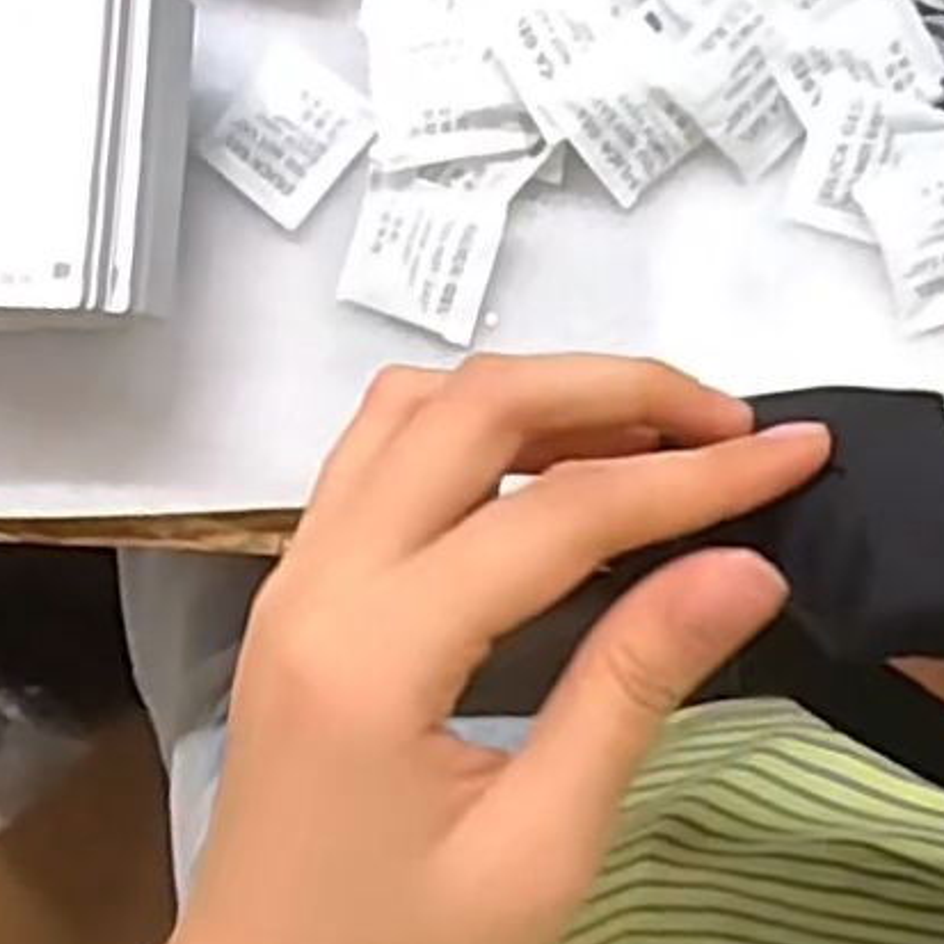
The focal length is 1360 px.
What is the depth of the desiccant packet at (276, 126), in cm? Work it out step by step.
Endpoints: (338, 74), (239, 194)
True span ≈ 4.5 cm
Span in pixels = √((338 - 239)² + (194 - 74)²) = 156 px
Distance = focal length × true span / span in pixels = 1360 × 4.5 / 156 = 39.2 cm
